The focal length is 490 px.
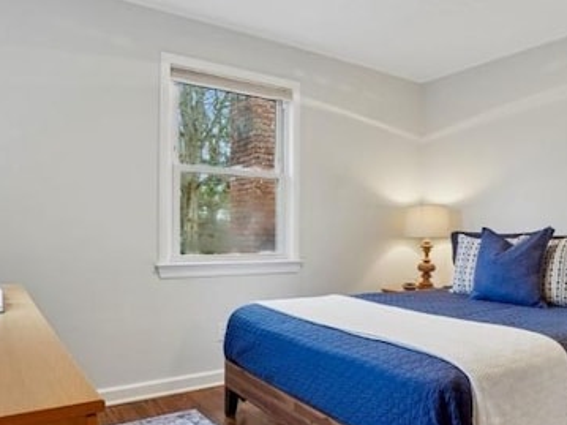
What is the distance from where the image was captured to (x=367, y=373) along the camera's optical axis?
1.68 metres

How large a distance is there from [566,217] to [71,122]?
3.23 meters

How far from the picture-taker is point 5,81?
2726 mm

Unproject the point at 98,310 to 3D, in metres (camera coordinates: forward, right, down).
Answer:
(2.92, -1.07, 0.58)

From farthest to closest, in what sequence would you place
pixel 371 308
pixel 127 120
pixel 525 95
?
1. pixel 525 95
2. pixel 127 120
3. pixel 371 308

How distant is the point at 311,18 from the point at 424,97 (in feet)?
5.49

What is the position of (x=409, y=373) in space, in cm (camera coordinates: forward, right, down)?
(155, 41, 52)

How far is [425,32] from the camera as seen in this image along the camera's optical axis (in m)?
3.38

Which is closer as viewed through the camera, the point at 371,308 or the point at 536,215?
the point at 371,308

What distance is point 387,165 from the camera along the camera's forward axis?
4.20m

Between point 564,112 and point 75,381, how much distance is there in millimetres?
3531

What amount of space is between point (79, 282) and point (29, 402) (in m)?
2.21

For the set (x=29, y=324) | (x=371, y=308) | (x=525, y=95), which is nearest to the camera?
(x=29, y=324)

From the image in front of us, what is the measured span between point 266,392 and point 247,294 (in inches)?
47.2

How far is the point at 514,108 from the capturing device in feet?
12.1

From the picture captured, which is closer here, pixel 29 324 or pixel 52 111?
pixel 29 324

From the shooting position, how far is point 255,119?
3.62 m

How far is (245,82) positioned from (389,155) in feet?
4.71

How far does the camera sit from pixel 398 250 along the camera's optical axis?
13.9 feet

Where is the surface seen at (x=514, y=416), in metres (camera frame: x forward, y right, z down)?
(1.54, 0.76, 0.67)

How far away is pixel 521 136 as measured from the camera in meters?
3.61

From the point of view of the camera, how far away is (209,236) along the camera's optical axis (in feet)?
11.1

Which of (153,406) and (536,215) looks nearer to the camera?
(153,406)
